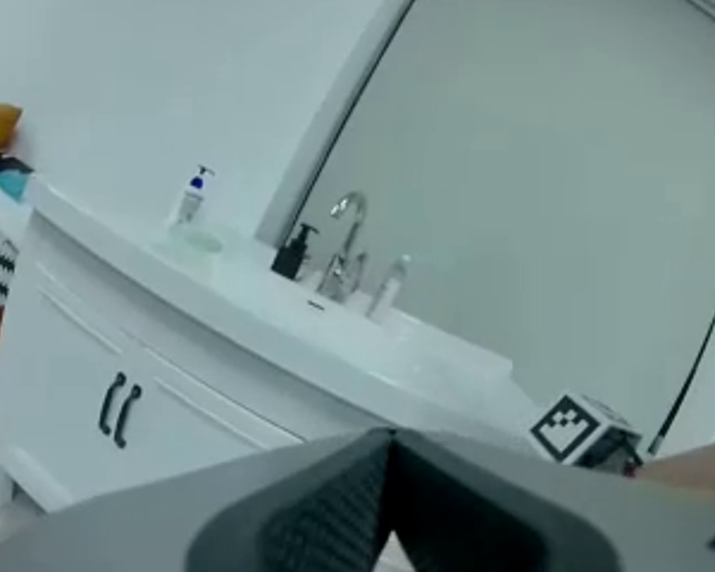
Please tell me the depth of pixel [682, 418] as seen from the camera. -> 995 millimetres
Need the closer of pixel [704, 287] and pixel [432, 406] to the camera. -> Pixel [432, 406]
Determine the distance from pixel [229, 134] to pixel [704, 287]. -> 1725 millimetres
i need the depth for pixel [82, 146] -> 1076 millimetres
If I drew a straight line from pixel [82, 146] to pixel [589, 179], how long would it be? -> 1776 millimetres
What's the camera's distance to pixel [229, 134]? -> 988 millimetres
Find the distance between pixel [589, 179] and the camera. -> 1023 millimetres
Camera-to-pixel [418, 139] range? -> 1091 millimetres
